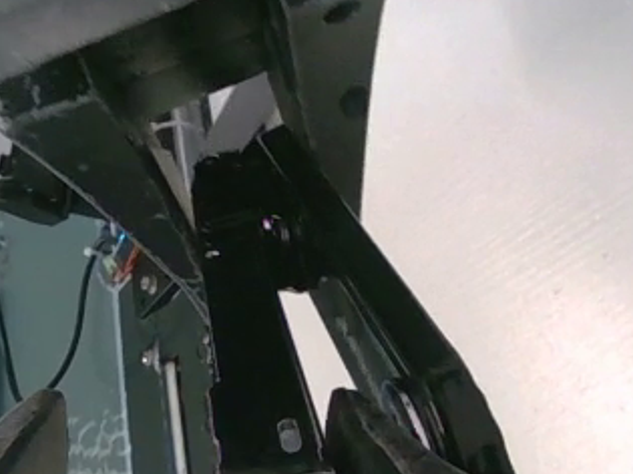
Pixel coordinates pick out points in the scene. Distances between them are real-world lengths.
Straight-line distance, the spot at pixel (x=254, y=446) to the spot at pixel (x=567, y=103): 10 inches.
Of the spot at pixel (x=254, y=446) and the spot at pixel (x=567, y=103), the shallower in depth is the spot at pixel (x=254, y=446).
Seen from the camera, the spot at pixel (x=292, y=73) lies further off than the spot at pixel (x=266, y=384) by about 1 inch.
Checking the spot at pixel (x=232, y=350) against the spot at pixel (x=425, y=256), the one with less depth is the spot at pixel (x=232, y=350).
Taking depth into account, the spot at pixel (x=425, y=256) and the spot at pixel (x=232, y=350) are 10 inches apart.
The camera depth at the spot at pixel (x=443, y=129) is 16 inches.
The segment joining the spot at pixel (x=292, y=73) and the spot at pixel (x=443, y=129) has a length of 9 inches.
